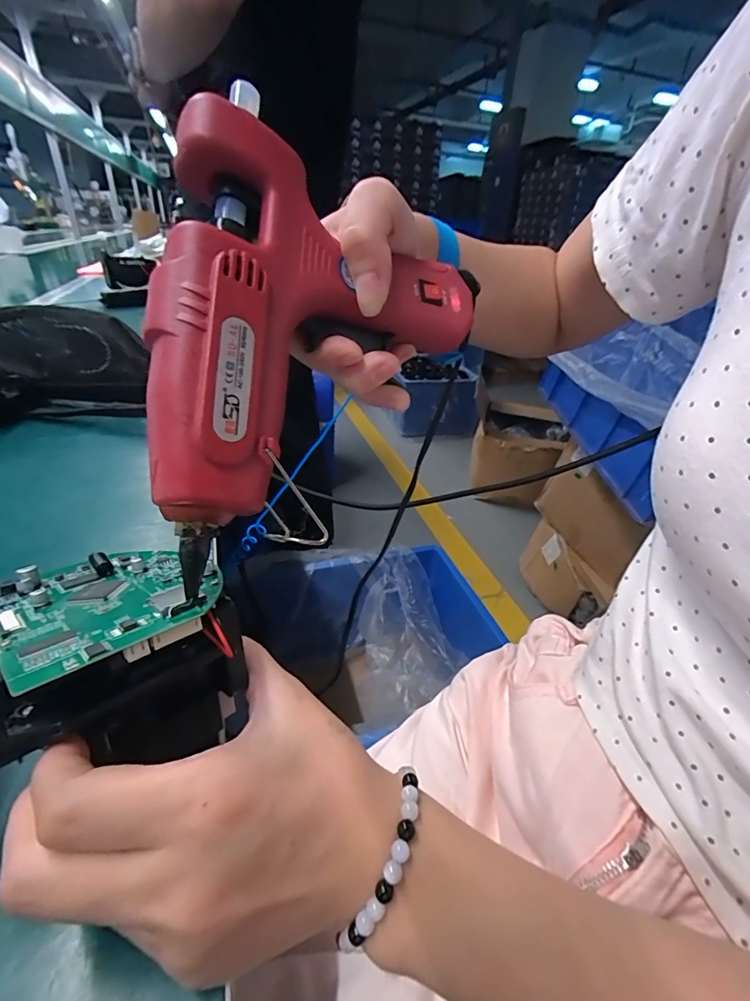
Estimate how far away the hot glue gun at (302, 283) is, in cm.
17.5
